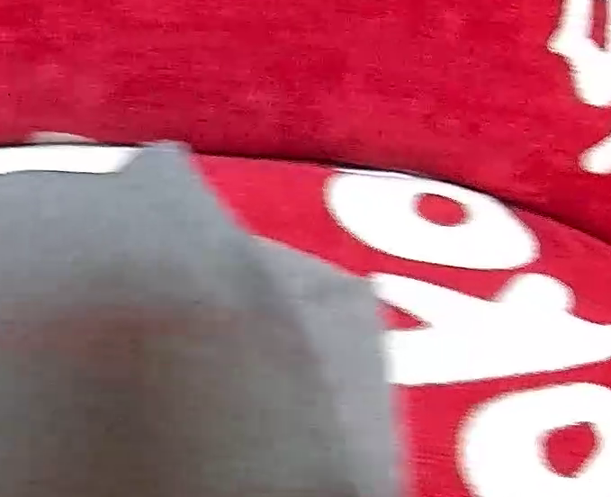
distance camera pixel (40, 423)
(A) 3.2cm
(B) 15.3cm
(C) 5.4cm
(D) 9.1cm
(B) 15.3cm
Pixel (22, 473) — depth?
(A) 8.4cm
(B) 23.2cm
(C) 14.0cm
(C) 14.0cm
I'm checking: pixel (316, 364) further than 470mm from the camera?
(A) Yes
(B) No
(B) No
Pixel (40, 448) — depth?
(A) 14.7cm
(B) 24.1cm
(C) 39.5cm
(A) 14.7cm
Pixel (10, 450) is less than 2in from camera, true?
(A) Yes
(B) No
(B) No
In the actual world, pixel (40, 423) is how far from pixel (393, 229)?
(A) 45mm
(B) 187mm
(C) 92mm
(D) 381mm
(B) 187mm
